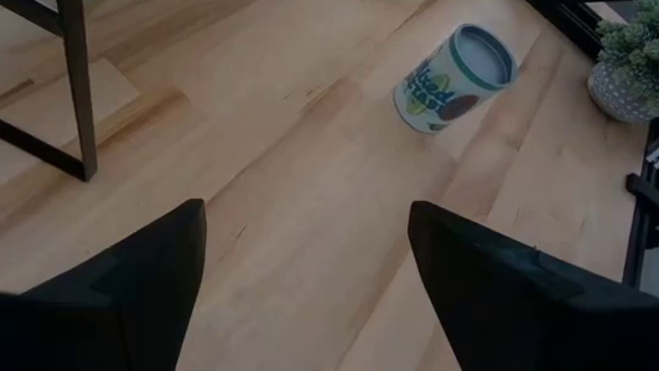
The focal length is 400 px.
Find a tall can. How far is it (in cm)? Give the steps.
Location: (466, 72)
Edges: (430, 56), (476, 106)
Apparent size = sqrt((476 - 430)^2 + (106 - 56)^2) = 68 px
Actual size ≈ 5.8 cm
Depth = focal length * actual size / apparent size = 400 * 5.8 / 68 = 34.1 cm
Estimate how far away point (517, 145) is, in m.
0.431
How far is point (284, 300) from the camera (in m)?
0.273
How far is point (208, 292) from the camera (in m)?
0.259
